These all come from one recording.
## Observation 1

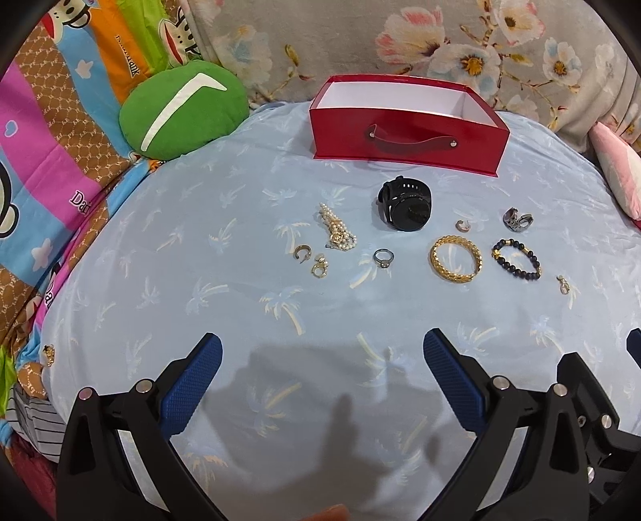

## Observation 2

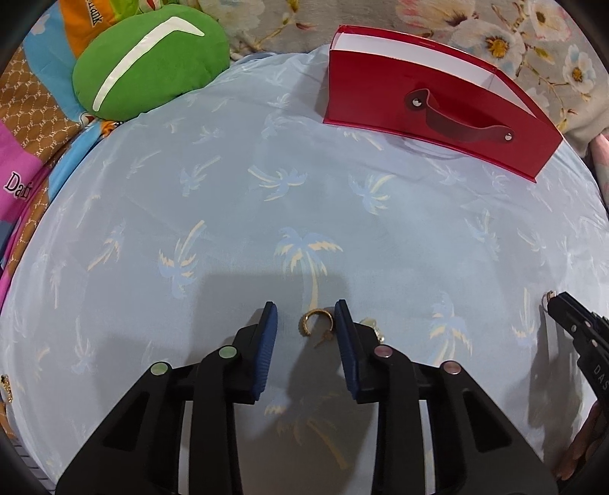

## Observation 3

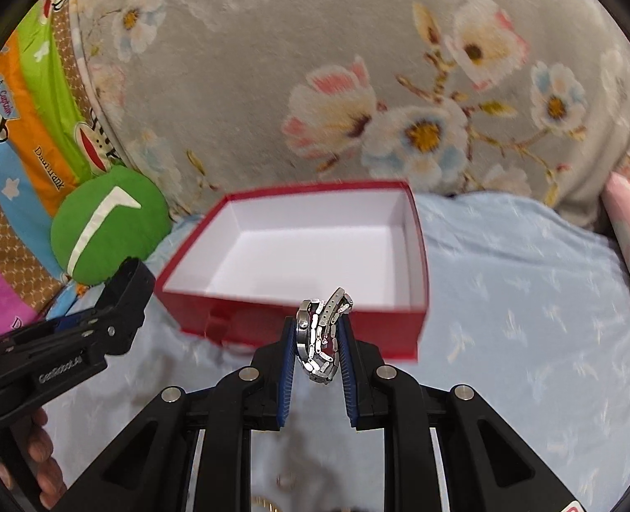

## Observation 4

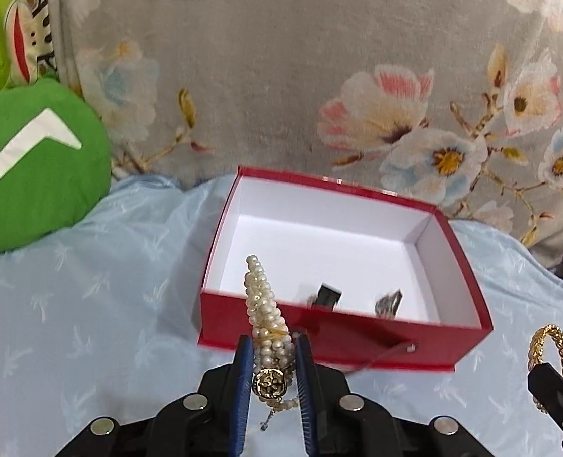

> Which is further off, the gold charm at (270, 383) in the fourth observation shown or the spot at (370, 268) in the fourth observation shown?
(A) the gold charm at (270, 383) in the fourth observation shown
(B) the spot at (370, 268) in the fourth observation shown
(B) the spot at (370, 268) in the fourth observation shown
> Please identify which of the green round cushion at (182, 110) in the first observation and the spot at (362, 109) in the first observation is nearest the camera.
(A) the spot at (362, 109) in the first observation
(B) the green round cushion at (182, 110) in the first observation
(A) the spot at (362, 109) in the first observation
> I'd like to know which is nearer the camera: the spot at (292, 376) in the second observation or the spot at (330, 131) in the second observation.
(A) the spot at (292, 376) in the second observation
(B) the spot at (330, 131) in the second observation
(A) the spot at (292, 376) in the second observation
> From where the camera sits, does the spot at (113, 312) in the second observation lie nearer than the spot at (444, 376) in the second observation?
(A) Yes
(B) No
(B) No
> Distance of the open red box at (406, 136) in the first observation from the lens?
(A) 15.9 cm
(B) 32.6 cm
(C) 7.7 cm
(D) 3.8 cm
(B) 32.6 cm
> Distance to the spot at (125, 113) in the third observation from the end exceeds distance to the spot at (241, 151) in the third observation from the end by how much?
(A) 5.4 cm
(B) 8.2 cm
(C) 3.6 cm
(B) 8.2 cm
